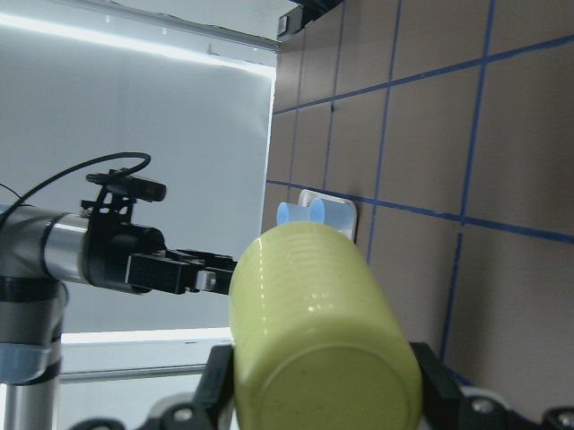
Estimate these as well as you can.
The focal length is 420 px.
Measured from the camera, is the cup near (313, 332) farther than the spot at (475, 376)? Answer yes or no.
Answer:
no
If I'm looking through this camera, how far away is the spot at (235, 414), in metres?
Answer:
0.143
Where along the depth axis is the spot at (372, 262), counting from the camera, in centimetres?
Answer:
87.0
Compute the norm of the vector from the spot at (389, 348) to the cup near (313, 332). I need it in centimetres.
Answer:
2.3
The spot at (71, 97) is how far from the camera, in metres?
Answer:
2.313
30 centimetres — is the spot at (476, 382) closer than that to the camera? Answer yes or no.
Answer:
no
